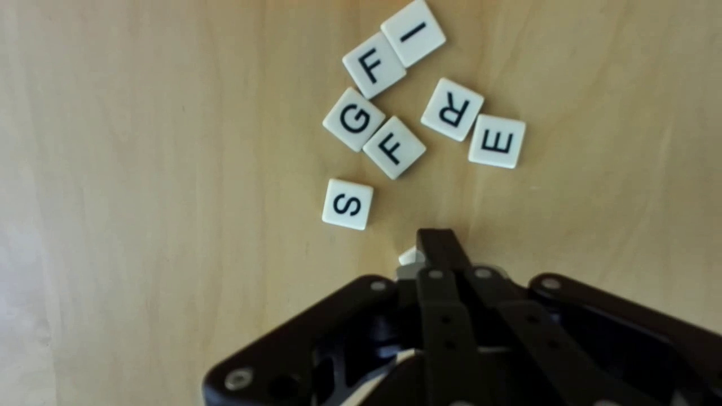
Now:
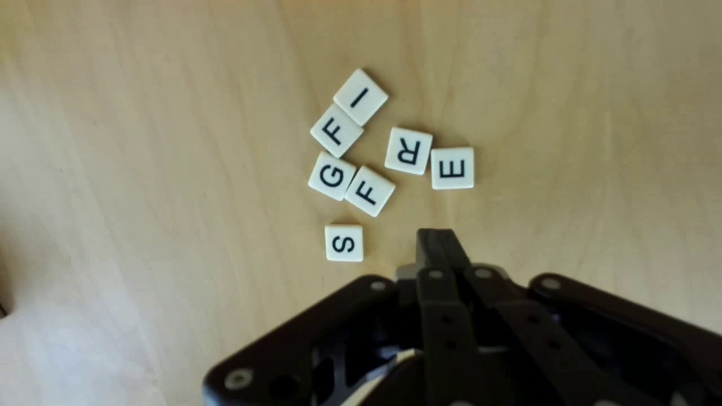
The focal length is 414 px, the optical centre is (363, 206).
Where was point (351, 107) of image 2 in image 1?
[400, 41]
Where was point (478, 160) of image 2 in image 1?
[527, 139]
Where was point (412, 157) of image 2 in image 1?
[455, 117]
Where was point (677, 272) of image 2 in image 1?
[695, 303]
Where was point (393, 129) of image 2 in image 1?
[442, 80]
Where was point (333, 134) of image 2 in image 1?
[369, 68]
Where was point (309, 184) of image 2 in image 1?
[324, 123]
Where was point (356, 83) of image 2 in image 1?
[413, 14]
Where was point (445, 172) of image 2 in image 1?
[488, 144]
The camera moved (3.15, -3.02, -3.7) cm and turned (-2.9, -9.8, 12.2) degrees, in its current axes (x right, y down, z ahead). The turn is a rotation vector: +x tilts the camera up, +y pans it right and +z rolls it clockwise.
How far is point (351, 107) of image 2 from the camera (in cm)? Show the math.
Same point in image 1: (400, 41)
Lens distortion: small
With the camera's turn undone = (400, 41) rotated by (2.9, 9.8, -12.2) degrees = (434, 0)
Parallax in y = 0 - 107 = -107 px
Pixels from centre = 0 - 206 = -206 px
Depth = (focal length * move down - pixels from centre * move ahead) / parallax = (414 * (-3.02) - (-206) * (-3.7)) / (-107) = (-1250.28 - 762.2) / (-107) = -2012.48 / (-107) = 18.8 cm
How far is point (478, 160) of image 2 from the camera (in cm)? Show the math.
Same point in image 1: (527, 139)
Lens distortion: small
With the camera's turn undone = (527, 139) rotated by (2.9, 9.8, -12.2) degrees = (595, 66)
Parallax in x = 595 - 478 = 117 px
Pixels from centre = 595 - 363 = 232 px
Depth = (focal length * move right - pixels from centre * move ahead) / parallax = (414 * 3.15 - 232 * (-3.7)) / 117 = (1304.1 - (-858.4)) / 117 = 2162.5 / 117 = 18.5 cm
